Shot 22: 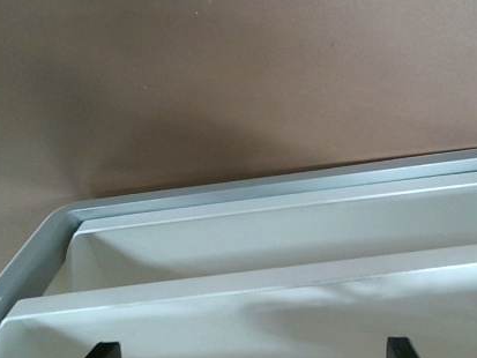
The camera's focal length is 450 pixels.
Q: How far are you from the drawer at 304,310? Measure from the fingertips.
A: Looks like 3.2 centimeters.
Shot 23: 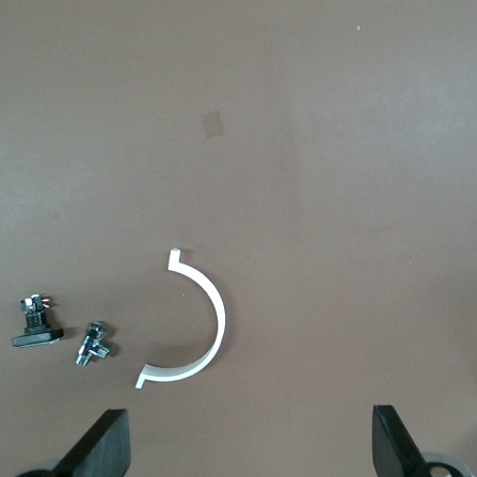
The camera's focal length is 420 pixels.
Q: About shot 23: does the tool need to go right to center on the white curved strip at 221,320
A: nope
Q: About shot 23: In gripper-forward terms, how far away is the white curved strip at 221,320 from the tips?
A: 38.8 centimeters along the approach axis.
